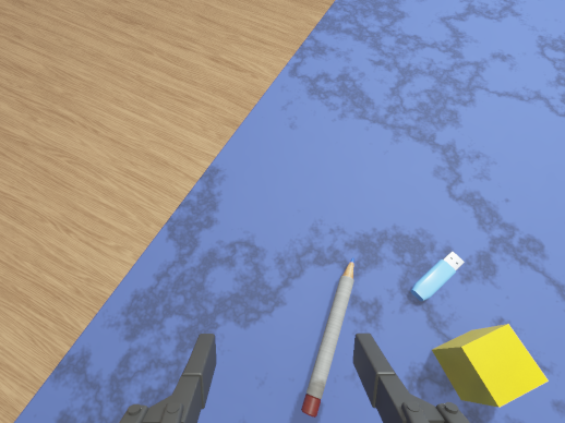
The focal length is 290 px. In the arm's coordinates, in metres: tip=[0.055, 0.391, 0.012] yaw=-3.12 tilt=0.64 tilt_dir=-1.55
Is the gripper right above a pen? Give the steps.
Pen: at (328, 343)
Spot straight below the gripper: (282, 351)
Gap right in the image ≈ 0.032 m
Gap up in the image ≈ 0.004 m
Image right, in the arm's axes = (cos(yaw), sin(yaw)) = (cos(-3.12), sin(-3.12)) = (-1.000, -0.022)
Image up, in the arm's axes = (-sin(yaw), cos(yaw)) = (0.022, -1.000)
Move = gap right × image right + gap up × image up = 0.032 × (-1.000, -0.022) + 0.004 × (0.022, -1.000) = (-0.032, -0.005) m
Goal = tip + move = (0.055, 0.391) + (-0.032, -0.005) = (0.023, 0.386) m
Distance to move = √((-0.032)² + (-0.005)²) = 0.032 m
Lined up (within 0.02 m)? 0.032 ≥ 0.02, so no
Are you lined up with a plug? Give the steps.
Plug: at (436, 277)
Spot straight below the gripper: (282, 351)
Gap right in the image ≈ 0.120 m
Gap up in the image ≈ 0.053 m
Image right, in the arm's axes = (cos(yaw), sin(yaw)) = (cos(-3.12), sin(-3.12)) = (-1.000, -0.022)
Image up, in the arm's axes = (-sin(yaw), cos(yaw)) = (0.022, -1.000)
Move = gap right × image right + gap up × image up = 0.120 × (-1.000, -0.022) + 0.053 × (0.022, -1.000) = (-0.119, -0.056) m
Goal = tip + move = (0.055, 0.391) + (-0.119, -0.056) = (-0.064, 0.335) m
Distance to move = √((-0.119)² + (-0.056)²) = 0.132 m
Lined up (within 0.02 m)? 0.132 ≥ 0.02, so no
